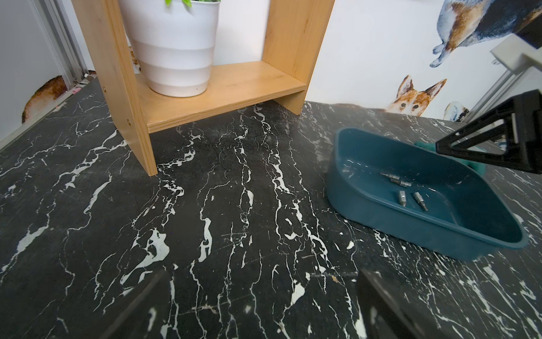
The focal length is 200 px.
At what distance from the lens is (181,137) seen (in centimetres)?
35.1

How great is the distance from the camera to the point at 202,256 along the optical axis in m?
0.219

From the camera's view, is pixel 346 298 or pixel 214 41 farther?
pixel 214 41

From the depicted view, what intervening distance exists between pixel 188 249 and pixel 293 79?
0.394m

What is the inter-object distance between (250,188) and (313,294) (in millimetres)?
151

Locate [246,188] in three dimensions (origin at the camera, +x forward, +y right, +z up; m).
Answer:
(0.300, -0.037, -0.026)

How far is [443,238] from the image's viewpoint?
10.10 inches

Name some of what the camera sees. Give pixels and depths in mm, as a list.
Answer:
- wooden shelf (220, 87): 356 mm

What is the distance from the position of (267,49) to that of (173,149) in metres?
0.335

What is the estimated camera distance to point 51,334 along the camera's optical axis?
153 mm

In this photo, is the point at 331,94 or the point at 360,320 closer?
the point at 360,320

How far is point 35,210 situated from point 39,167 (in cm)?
7.3

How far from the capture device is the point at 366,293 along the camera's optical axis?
9.6 cm

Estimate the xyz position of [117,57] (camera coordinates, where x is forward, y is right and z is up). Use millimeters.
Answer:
(178, -143, 97)

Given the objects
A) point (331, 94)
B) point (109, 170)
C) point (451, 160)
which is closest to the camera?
point (109, 170)

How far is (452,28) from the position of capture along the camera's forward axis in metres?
0.533

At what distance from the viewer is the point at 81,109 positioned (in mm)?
351

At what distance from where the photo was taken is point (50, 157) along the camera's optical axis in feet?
0.875
